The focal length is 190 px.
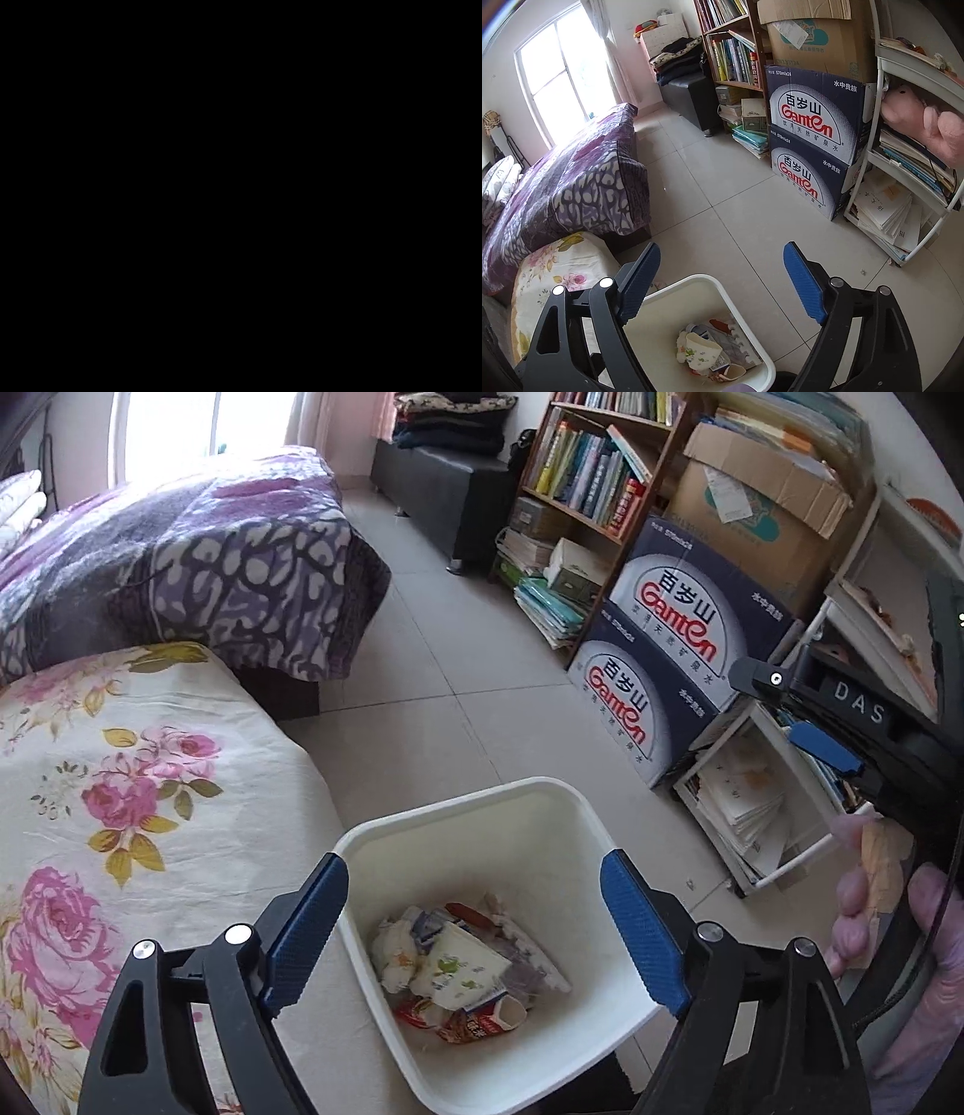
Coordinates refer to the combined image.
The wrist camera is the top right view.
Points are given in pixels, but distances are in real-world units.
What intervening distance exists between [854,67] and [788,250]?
454mm

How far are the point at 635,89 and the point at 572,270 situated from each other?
7.586ft

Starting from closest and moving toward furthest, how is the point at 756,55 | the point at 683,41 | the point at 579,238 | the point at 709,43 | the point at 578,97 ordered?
the point at 579,238 → the point at 756,55 → the point at 709,43 → the point at 683,41 → the point at 578,97

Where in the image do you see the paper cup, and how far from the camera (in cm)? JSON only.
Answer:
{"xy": [700, 351], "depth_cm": 31.1}

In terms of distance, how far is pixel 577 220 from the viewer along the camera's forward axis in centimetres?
45.7

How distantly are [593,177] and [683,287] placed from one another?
1.395ft

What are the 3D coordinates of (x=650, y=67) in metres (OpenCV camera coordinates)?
(-0.798, -1.428, 1.571)

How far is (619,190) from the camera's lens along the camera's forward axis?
49.4 centimetres

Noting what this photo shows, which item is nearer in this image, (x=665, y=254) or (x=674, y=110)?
(x=665, y=254)

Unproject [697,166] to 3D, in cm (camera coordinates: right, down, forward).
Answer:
(-13.5, -16.5, 99.0)

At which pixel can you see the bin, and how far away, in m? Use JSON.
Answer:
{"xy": [747, 334], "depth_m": 0.203}

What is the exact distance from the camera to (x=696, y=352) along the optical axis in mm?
315

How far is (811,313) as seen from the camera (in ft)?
0.217

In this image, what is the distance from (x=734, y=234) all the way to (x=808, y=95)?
51.4 centimetres

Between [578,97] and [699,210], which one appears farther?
[578,97]

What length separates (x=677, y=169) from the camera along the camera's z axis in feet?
3.332

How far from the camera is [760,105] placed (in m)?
0.776

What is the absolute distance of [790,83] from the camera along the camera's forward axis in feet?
1.520

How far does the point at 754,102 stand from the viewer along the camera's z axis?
794 millimetres
